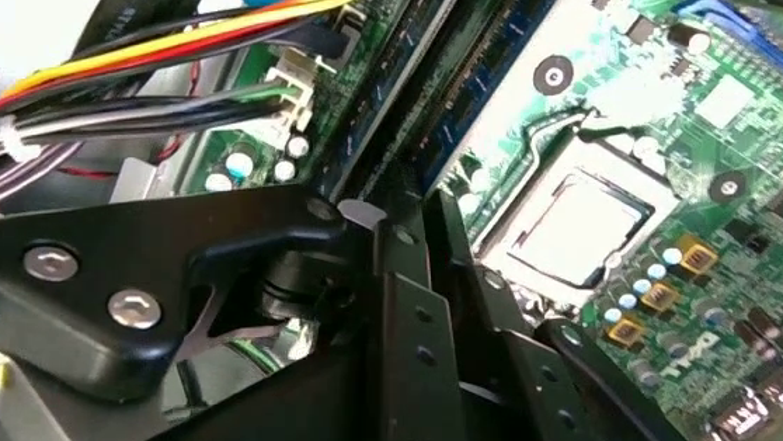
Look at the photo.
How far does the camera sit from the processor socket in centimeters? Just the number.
17.8

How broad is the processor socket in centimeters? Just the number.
5.4

